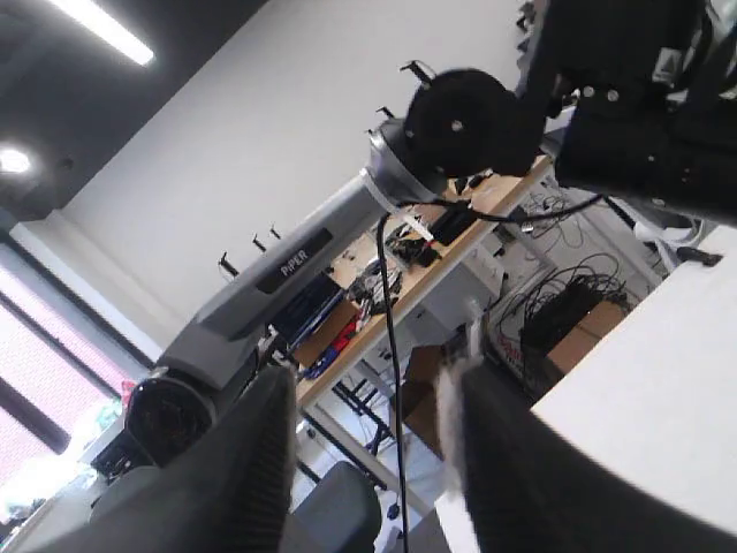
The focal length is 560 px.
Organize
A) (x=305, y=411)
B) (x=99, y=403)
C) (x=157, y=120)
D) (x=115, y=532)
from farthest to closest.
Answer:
1. (x=157, y=120)
2. (x=99, y=403)
3. (x=305, y=411)
4. (x=115, y=532)

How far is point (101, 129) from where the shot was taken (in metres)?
4.47

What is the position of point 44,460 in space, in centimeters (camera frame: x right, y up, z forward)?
(-193.9, -125.0, 338.7)

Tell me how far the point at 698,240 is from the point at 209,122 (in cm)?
419.7

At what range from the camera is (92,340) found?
4167 mm

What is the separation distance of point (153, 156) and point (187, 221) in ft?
1.95

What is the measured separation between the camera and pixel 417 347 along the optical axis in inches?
93.49

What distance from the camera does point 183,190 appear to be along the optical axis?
186.45 inches

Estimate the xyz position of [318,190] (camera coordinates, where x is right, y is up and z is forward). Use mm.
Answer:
(-442, 508, 4809)

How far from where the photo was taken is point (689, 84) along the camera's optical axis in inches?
11.45

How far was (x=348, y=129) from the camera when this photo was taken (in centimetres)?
477.0

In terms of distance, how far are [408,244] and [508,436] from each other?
2147 mm

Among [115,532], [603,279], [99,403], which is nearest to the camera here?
[115,532]

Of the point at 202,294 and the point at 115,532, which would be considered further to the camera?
the point at 202,294

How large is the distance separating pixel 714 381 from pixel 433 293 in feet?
8.72

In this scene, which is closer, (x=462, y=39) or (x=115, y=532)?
(x=115, y=532)

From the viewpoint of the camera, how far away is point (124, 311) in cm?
454.7

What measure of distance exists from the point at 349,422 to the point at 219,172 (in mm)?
2424

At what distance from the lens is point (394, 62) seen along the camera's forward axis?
15.443 ft

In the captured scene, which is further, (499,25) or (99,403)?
(499,25)

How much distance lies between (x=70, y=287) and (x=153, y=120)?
4.838 feet

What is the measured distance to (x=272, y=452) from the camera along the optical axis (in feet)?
0.33

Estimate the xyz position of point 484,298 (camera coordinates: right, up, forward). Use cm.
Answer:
(65.4, -28.0, 323.4)
